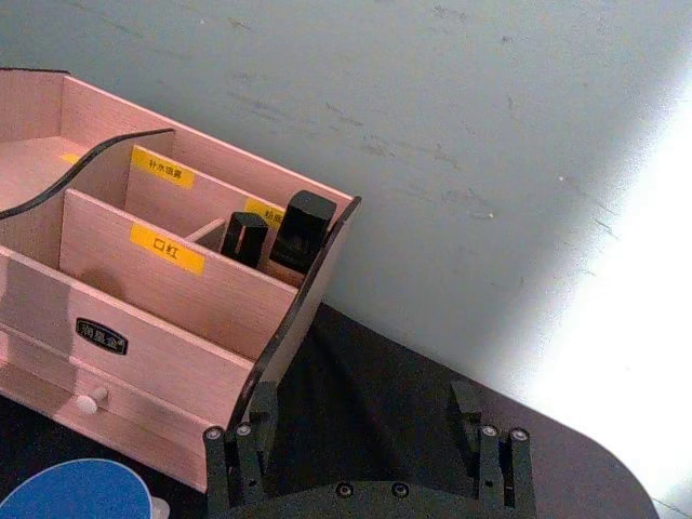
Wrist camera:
the blue lid depth value (cm): 16.7
